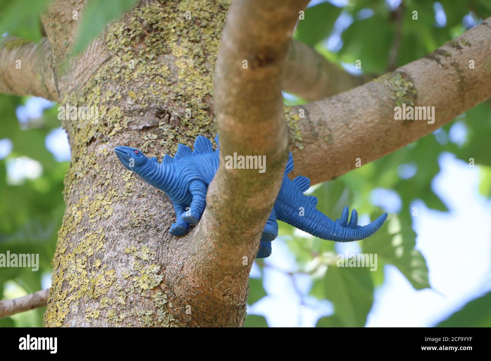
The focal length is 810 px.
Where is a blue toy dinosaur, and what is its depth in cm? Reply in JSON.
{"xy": [203, 170], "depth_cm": 49.1}
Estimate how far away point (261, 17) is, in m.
0.369
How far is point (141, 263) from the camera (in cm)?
49.3
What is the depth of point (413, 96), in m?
0.622
